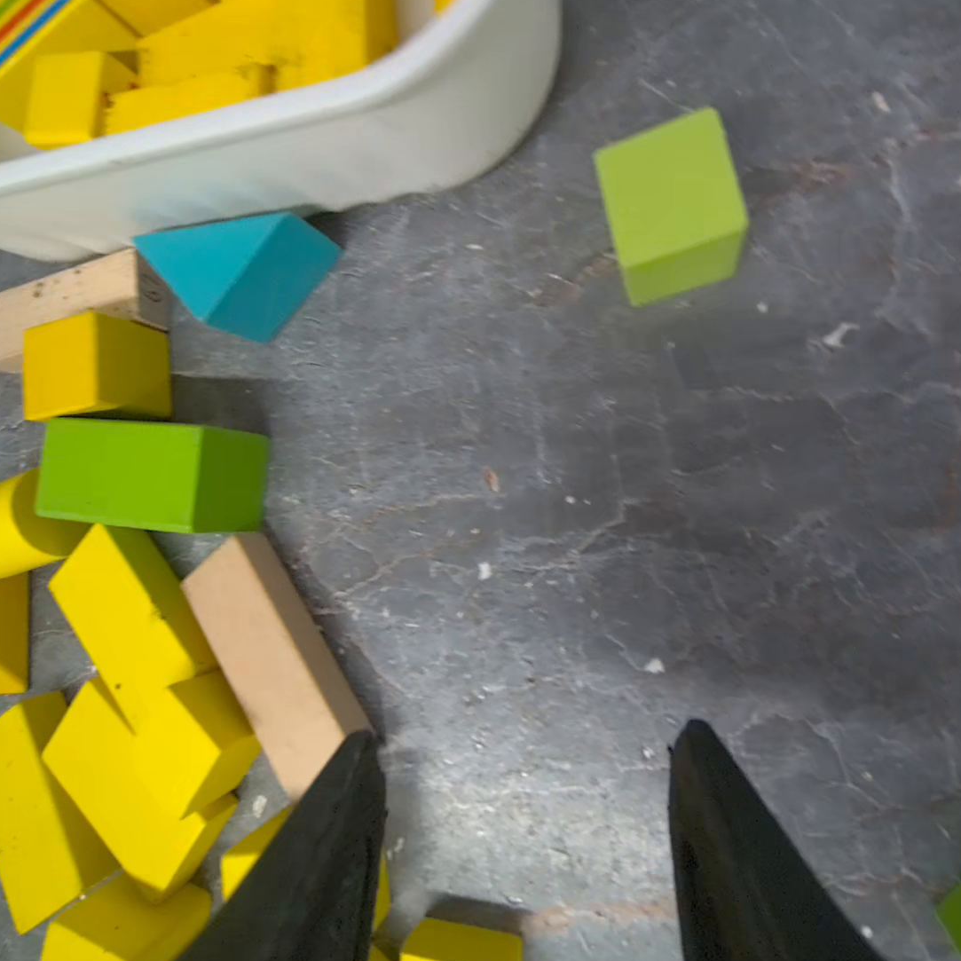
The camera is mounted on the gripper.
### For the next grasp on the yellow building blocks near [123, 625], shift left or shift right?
left

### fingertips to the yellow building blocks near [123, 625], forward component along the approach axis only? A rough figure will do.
roughly 8 centimetres

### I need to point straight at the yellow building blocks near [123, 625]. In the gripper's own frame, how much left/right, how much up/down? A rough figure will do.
left: 13 centimetres and down: 5 centimetres

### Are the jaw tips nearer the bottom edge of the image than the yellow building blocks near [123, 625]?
yes

